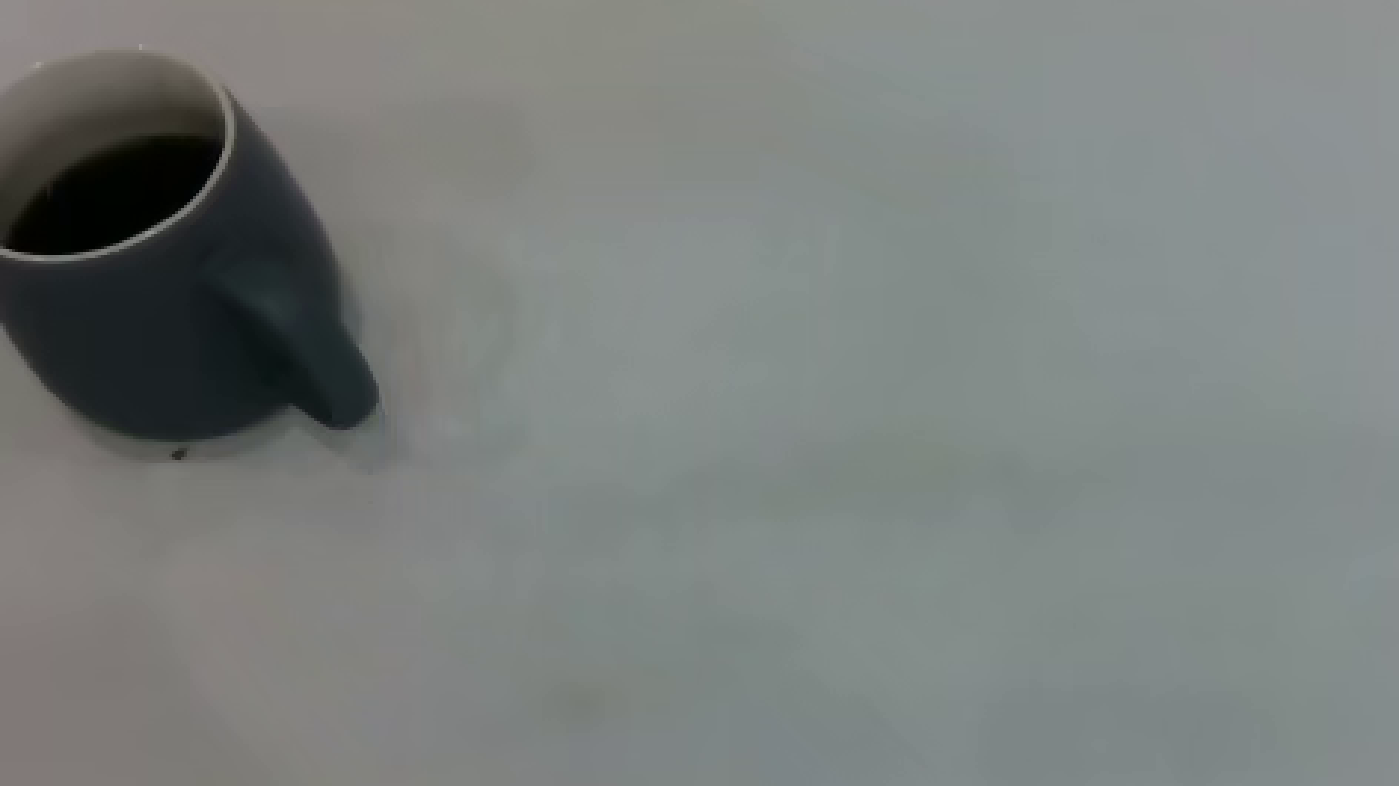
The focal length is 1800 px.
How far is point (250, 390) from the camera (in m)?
0.54
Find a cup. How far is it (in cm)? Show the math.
Position in the image: (149, 292)
Edges: (162, 57), (197, 441)
Apparent size = sqrt((197 - 162)^2 + (441 - 57)^2) = 386 px
Real size: about 11.2 cm
Depth = focal length * real size / apparent size = 1800 * 11.2 / 386 = 52.2 cm
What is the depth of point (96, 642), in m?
0.52
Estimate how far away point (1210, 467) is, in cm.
55.9
